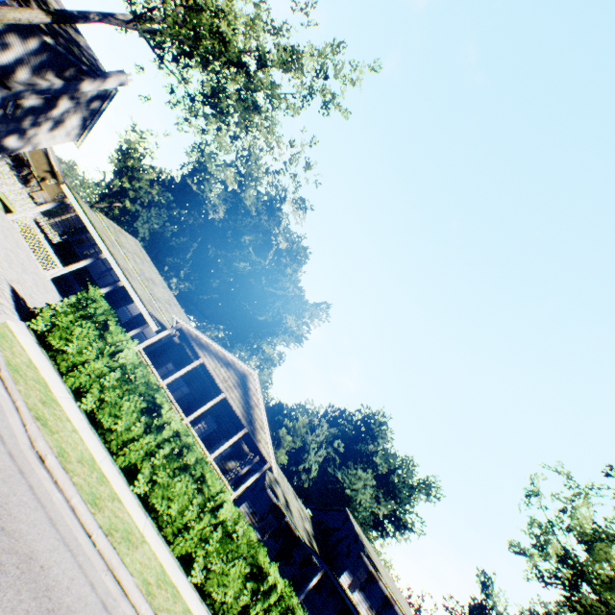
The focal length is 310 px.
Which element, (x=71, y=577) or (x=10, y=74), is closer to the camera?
(x=71, y=577)

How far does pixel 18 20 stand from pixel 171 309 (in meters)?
17.2

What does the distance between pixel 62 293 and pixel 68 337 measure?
50.8ft

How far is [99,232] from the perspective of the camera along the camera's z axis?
18.5 meters

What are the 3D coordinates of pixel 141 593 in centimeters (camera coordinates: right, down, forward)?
(-258, 445, 479)

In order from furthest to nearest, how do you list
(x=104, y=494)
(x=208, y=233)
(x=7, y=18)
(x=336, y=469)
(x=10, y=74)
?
(x=208, y=233) > (x=336, y=469) > (x=10, y=74) > (x=7, y=18) > (x=104, y=494)

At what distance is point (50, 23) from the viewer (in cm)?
1477

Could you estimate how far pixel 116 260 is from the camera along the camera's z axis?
18188 millimetres

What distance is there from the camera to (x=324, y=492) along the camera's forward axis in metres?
46.6

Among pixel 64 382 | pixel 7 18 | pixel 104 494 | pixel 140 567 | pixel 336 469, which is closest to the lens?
pixel 140 567

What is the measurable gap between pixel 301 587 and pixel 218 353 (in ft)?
67.1

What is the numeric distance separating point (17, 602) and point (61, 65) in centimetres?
3306

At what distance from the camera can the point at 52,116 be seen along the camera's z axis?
25.9 meters

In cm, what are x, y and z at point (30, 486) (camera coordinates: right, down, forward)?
(-358, 231, 397)

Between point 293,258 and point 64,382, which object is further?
point 293,258

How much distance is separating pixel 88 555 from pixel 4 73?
31865 mm

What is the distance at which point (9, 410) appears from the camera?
14.9ft

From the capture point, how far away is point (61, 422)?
233 inches

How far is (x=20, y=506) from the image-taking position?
3.55m

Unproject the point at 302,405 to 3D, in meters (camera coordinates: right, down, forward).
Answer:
(-0.87, 16.17, 50.47)

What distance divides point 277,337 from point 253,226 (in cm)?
1935

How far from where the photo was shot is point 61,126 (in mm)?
27031

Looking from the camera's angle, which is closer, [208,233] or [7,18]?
[7,18]
